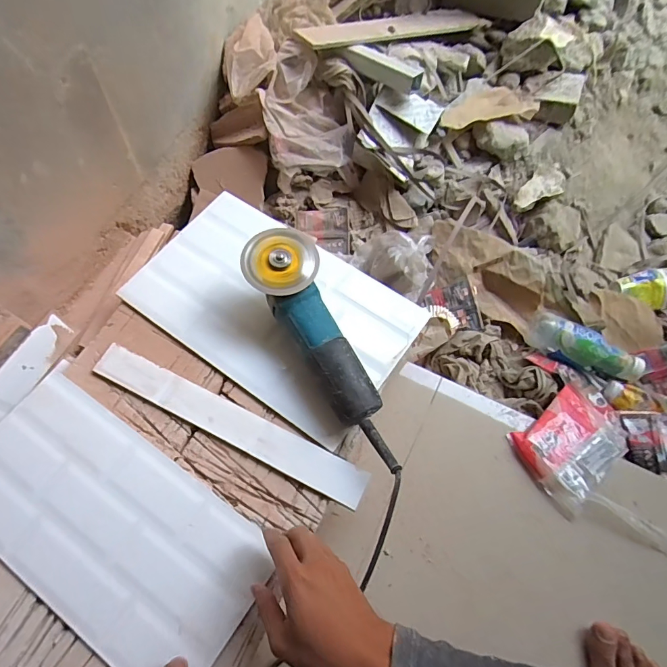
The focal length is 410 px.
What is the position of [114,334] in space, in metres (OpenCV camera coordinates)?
(-0.315, 0.003, 0.575)

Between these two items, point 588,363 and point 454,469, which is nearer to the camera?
point 454,469

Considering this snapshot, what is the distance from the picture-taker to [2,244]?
0.520 m

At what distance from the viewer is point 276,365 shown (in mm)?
565

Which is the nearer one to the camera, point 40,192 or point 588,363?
point 40,192

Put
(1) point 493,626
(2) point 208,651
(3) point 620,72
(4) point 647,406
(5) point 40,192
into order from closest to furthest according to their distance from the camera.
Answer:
(2) point 208,651 → (1) point 493,626 → (5) point 40,192 → (4) point 647,406 → (3) point 620,72

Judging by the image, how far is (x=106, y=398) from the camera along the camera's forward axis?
1.738 ft

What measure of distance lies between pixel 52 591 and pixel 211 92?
2.697ft

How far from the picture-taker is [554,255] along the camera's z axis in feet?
2.693

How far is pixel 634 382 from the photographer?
71.5 centimetres

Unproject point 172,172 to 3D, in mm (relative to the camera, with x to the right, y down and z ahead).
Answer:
(-302, -295, 781)

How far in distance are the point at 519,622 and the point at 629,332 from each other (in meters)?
0.516

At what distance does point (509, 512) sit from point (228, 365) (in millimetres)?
442

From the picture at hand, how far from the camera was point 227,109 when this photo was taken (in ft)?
2.673

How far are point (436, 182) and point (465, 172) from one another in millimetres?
54

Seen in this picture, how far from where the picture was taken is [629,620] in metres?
0.523

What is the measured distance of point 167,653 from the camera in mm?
402

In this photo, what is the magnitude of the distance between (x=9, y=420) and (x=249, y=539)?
346 mm

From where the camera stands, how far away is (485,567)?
21.20 inches

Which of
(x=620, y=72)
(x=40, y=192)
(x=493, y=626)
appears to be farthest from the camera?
(x=620, y=72)

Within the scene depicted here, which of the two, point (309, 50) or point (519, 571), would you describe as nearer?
point (519, 571)

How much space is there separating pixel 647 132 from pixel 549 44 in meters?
0.272

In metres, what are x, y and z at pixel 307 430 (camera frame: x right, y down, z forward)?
(-0.036, 0.128, 0.528)
